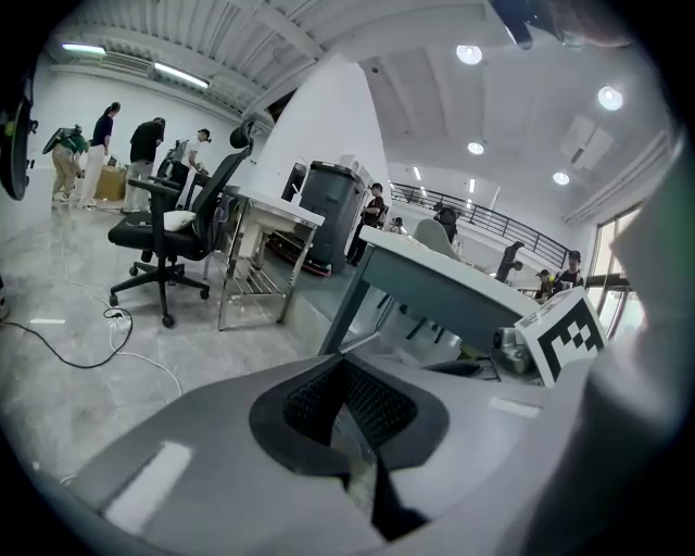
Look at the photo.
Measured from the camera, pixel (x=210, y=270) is 1.3m away.
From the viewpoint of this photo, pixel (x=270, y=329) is 1.0m away.
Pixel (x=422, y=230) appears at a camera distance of 1.1m.
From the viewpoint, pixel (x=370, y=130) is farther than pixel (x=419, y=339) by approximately 1.6m.
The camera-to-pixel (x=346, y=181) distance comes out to 1.4m.
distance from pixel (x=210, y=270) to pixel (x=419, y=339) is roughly 1.9m
